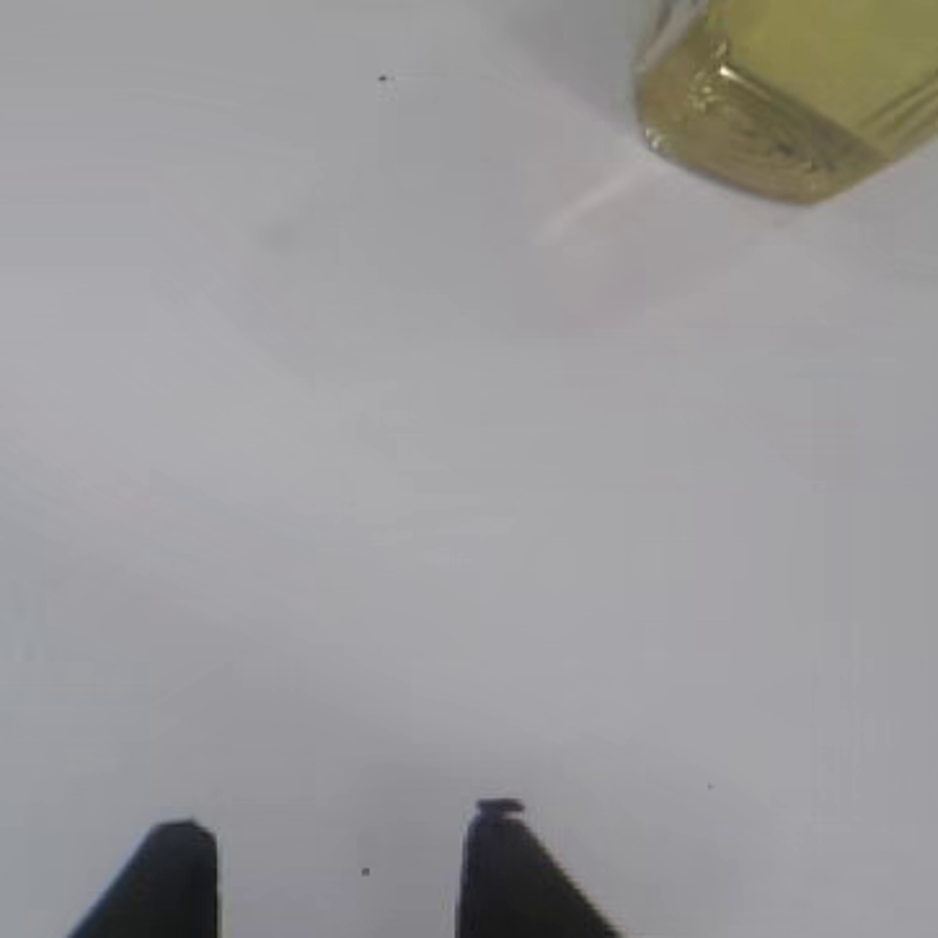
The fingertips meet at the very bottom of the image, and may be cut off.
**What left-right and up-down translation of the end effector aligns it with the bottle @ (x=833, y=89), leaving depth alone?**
0.101m right / 0.072m up.

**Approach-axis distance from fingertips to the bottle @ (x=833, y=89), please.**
0.177m.

